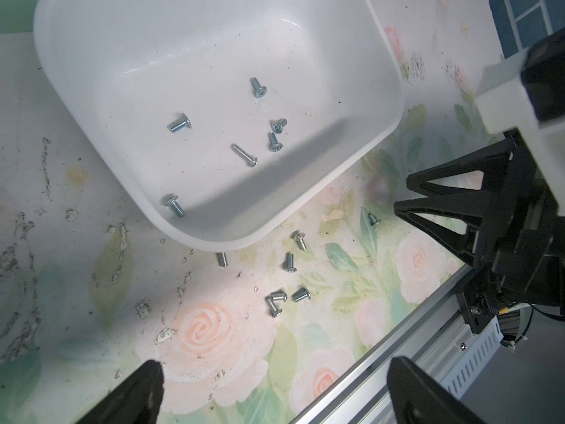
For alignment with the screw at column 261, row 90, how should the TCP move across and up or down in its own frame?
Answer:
Left by 1.5 centimeters and up by 9.2 centimeters
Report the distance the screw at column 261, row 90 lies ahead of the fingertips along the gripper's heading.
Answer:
Approximately 18.9 centimeters
